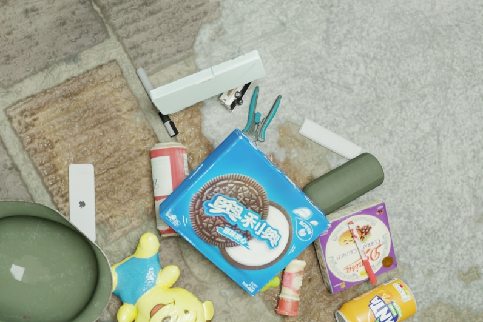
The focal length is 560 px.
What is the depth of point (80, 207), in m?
1.020
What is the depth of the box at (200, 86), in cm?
98.1
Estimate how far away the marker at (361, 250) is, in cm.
104.5
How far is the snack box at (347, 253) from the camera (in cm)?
106.8
